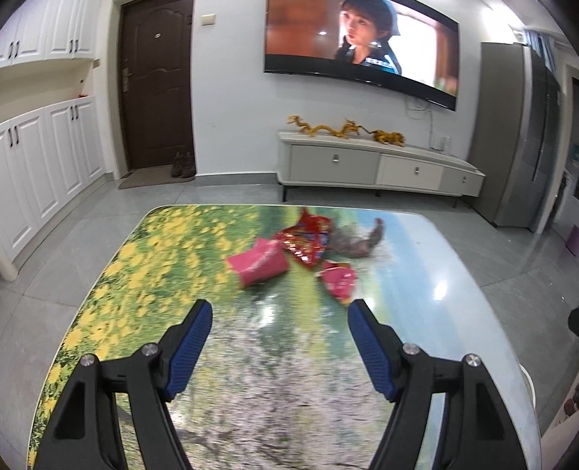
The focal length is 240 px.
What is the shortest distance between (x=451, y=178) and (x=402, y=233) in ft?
5.306

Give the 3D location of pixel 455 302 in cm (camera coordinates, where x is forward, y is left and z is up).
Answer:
(25.6, -23.1, -9.1)

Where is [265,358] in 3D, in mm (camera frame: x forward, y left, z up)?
(197, 22, -116)

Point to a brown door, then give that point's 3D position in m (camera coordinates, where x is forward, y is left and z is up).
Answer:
(156,79), at (1.559, 1.214, 1.466)

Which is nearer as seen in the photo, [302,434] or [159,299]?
[302,434]

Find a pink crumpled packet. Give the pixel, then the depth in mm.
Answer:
(259,263), 260 mm

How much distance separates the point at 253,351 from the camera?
202 mm

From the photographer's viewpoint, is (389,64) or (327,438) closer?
(327,438)

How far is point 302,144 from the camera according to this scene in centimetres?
127.9

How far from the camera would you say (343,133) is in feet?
4.684

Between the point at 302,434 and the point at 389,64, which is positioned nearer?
the point at 302,434

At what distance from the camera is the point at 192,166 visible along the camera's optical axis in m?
1.783

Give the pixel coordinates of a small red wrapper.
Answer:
(339, 281)

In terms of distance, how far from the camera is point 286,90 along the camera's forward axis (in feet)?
4.355

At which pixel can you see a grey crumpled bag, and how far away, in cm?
[354, 241], 31.8 cm

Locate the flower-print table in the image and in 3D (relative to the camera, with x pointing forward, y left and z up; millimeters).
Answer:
(139,288), at (252, 193, -69)

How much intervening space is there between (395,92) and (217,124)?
1315 mm

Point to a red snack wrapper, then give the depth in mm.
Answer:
[307, 241], 323 mm

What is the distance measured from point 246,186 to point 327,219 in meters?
1.437

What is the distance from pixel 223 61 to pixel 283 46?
398mm

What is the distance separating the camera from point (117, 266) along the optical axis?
0.279 meters

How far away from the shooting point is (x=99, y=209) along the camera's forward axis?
4.496 ft

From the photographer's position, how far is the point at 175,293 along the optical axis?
25.3 centimetres
